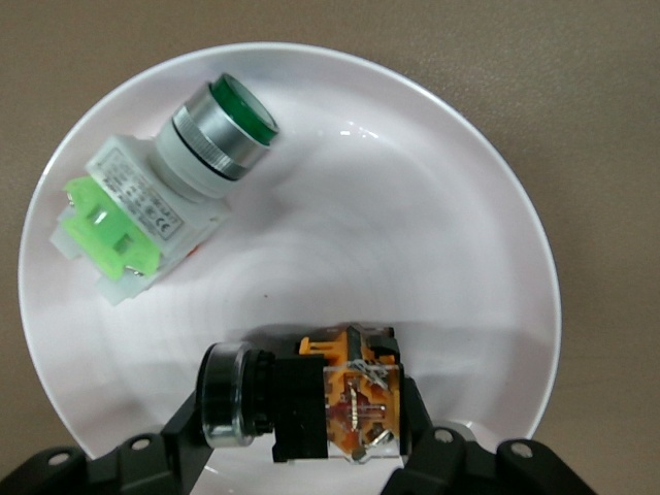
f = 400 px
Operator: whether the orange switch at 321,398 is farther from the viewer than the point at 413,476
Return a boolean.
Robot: true
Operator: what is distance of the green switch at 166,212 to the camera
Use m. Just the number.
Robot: 0.118
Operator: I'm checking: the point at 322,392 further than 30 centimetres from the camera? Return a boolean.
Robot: false
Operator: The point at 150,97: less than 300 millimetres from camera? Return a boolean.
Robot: true
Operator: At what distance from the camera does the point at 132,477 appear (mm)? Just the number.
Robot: 90
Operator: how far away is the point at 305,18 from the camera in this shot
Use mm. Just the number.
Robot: 126
